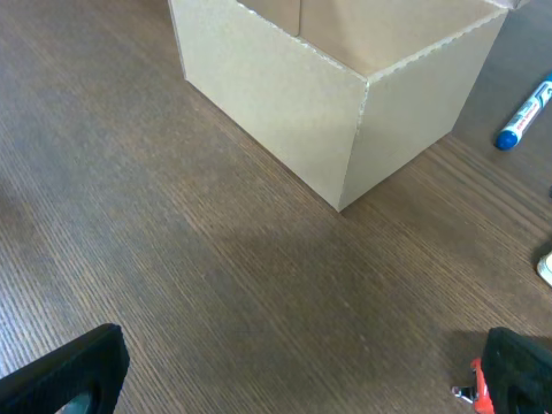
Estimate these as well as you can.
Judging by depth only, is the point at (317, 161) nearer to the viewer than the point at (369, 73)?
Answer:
yes
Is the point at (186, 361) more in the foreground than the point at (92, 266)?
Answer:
yes
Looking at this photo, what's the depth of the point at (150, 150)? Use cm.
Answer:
roughly 29.1 cm
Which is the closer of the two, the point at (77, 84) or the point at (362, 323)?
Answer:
the point at (362, 323)
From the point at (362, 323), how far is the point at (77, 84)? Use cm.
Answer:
roughly 31.1 cm
